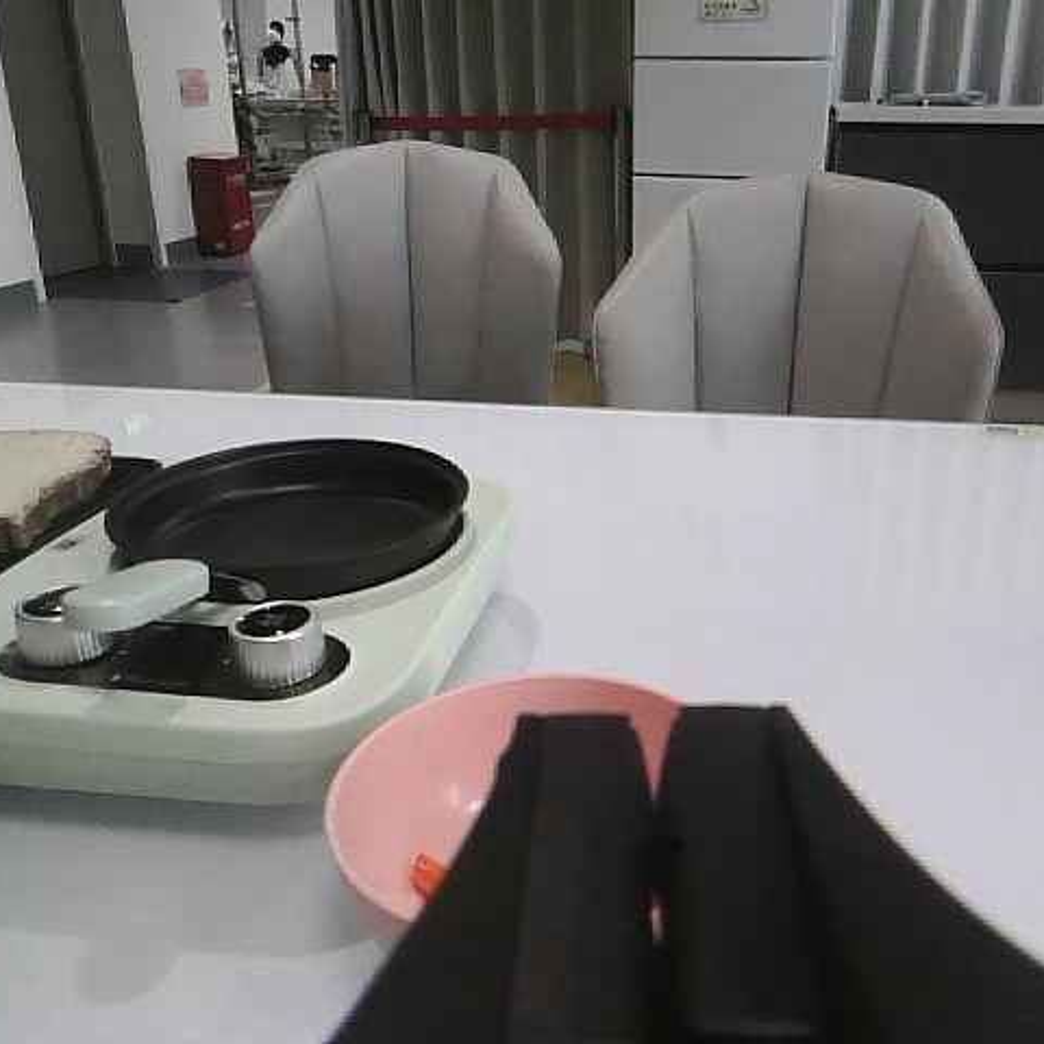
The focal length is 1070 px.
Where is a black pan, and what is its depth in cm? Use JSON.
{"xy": [322, 516], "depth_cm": 55.5}
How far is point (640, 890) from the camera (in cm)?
8.4
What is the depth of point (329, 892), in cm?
37.8
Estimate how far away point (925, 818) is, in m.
0.418
